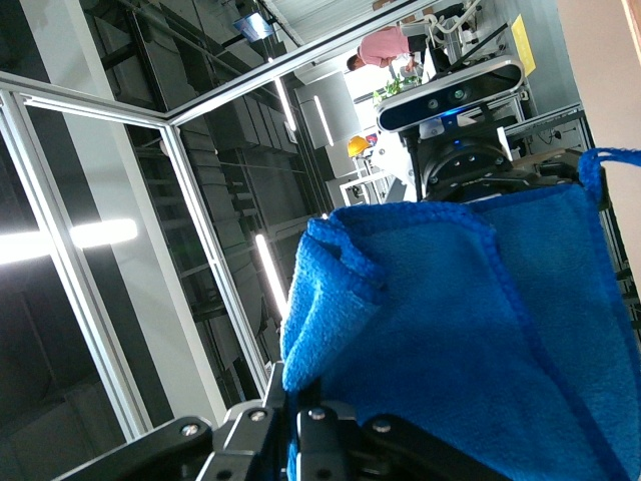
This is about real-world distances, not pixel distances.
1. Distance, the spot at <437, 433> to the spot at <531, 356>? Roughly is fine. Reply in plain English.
Between the spot at <437, 433> and the spot at <531, 356>, the distance is 51 mm.
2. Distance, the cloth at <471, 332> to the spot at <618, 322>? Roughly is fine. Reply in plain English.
Between the cloth at <471, 332> and the spot at <618, 322>, the distance is 67 mm.
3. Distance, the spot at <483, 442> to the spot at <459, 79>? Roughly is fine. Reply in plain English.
Between the spot at <483, 442> and the spot at <459, 79>, the distance is 196 mm.
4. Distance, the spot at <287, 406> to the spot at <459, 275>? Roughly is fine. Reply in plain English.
Between the spot at <287, 406> and the spot at <459, 275>, the distance is 88 mm.
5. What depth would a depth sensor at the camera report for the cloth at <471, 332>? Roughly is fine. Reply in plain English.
The distance from the camera to the cloth at <471, 332> is 160 mm.
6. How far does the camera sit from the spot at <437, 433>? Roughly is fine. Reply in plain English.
Measured from the camera, the spot at <437, 433> is 143 mm away.
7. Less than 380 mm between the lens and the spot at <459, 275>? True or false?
true
